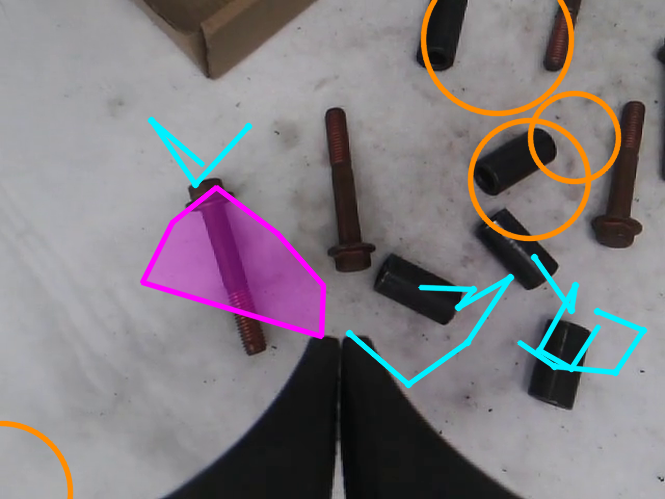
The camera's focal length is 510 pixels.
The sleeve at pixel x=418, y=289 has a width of 0.017m.
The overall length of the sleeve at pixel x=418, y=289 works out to 0.036m.
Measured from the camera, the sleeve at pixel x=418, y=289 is 0.212m away.
